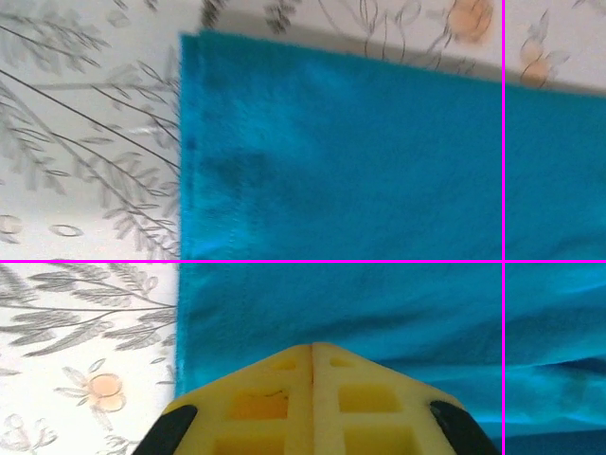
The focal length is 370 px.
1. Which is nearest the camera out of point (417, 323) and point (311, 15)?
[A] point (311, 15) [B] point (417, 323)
[A] point (311, 15)
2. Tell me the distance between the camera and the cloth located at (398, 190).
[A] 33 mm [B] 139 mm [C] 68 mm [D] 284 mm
[B] 139 mm
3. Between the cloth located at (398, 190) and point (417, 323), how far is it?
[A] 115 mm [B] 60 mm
[B] 60 mm
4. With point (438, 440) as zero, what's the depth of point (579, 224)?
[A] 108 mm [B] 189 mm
[A] 108 mm
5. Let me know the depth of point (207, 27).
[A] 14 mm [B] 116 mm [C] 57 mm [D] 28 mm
[B] 116 mm
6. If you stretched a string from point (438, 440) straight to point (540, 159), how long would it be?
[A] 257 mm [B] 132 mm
[B] 132 mm
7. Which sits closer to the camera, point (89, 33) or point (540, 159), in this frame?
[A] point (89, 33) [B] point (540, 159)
[A] point (89, 33)
